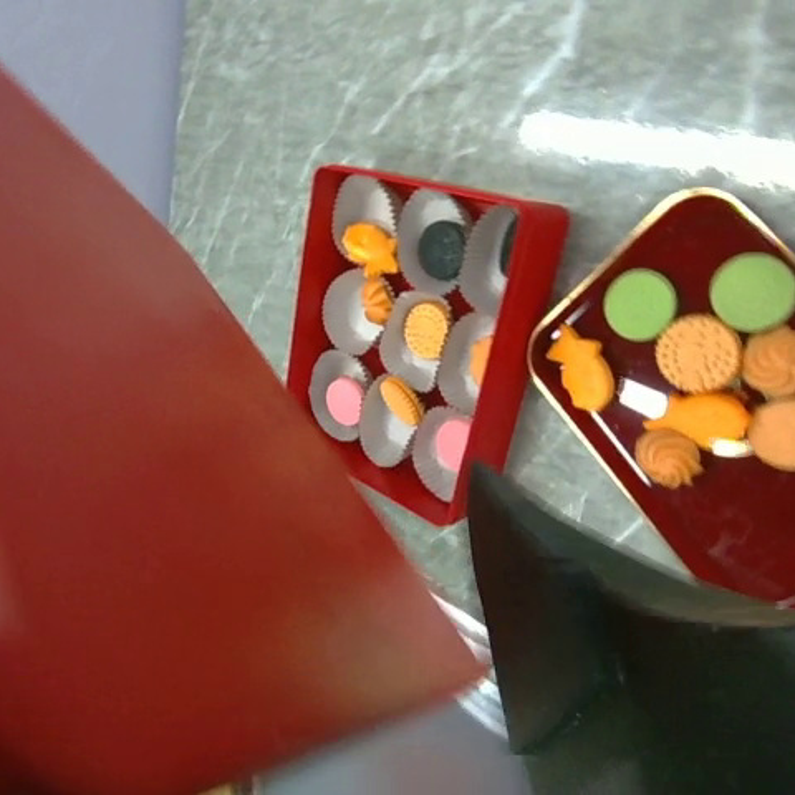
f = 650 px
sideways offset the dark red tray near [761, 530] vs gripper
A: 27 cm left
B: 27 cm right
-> B
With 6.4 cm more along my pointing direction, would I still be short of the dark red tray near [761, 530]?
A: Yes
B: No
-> A
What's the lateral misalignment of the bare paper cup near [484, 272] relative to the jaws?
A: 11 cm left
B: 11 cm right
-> B
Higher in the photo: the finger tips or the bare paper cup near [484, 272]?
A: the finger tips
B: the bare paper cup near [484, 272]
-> B
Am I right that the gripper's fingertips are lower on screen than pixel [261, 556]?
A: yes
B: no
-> B
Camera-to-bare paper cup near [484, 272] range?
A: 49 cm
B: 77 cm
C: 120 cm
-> A
